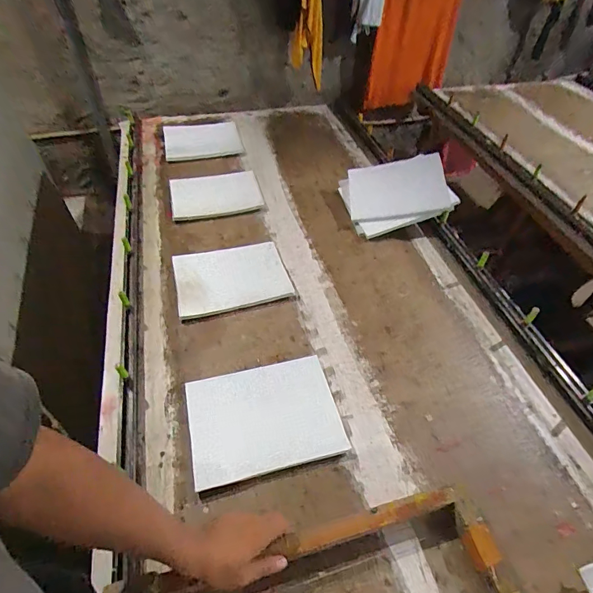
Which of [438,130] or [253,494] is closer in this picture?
[253,494]

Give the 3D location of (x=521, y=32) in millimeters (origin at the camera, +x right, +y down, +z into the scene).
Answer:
(1188, -1395, 2066)

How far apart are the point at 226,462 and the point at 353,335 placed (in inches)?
14.58

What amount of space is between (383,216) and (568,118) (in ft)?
3.732

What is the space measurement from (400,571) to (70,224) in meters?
1.964

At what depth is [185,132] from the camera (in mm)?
1301

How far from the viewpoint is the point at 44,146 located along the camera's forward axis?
171.2 cm

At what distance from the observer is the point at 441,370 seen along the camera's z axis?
2.638 ft

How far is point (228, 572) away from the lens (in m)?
0.502

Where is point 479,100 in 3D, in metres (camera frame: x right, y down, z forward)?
(0.779, -0.836, 1.666)

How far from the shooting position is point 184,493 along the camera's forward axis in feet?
2.114

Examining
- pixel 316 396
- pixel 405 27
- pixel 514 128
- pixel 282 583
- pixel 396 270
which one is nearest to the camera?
pixel 282 583

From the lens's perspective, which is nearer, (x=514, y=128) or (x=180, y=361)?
(x=180, y=361)

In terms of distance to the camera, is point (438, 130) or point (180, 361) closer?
point (180, 361)

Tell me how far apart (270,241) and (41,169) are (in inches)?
55.38

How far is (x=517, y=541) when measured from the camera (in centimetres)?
61.9

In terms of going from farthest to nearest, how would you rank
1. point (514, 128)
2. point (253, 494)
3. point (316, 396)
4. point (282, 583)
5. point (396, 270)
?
point (514, 128)
point (396, 270)
point (316, 396)
point (253, 494)
point (282, 583)

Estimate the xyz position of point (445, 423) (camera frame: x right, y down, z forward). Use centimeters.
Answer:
(28.0, 23.8, 73.3)

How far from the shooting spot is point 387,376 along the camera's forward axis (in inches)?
31.35

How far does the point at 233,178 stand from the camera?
1196mm

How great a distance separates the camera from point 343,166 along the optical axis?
1.373 m

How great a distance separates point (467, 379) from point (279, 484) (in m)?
0.425

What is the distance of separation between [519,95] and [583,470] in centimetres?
152.6
